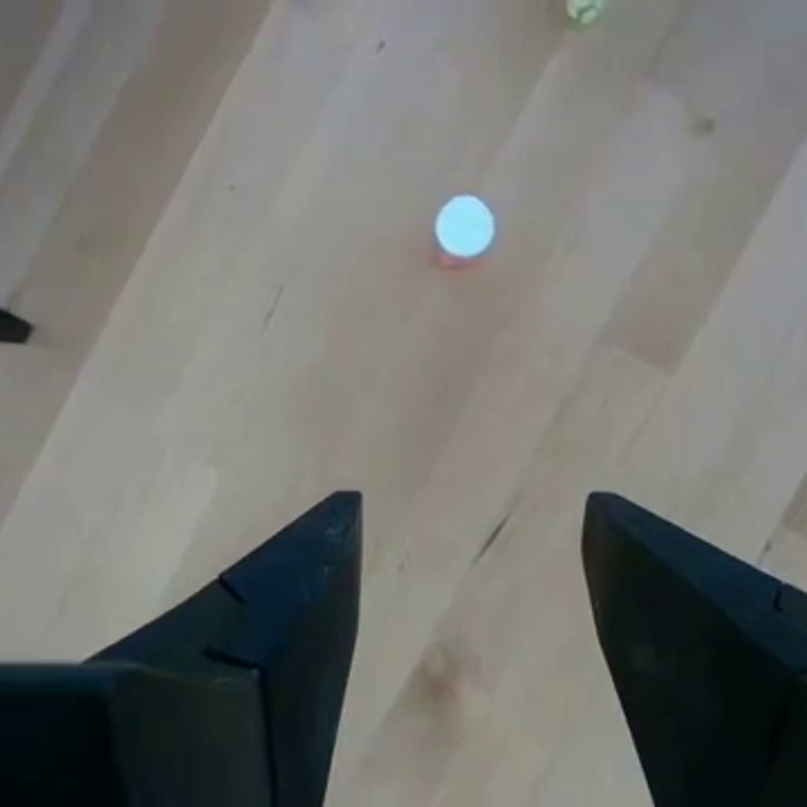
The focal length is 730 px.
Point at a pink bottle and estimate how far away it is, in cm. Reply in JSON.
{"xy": [462, 229], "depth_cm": 33.4}
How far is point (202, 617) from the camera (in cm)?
6.8
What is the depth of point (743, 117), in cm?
39.3
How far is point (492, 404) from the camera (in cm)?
40.1
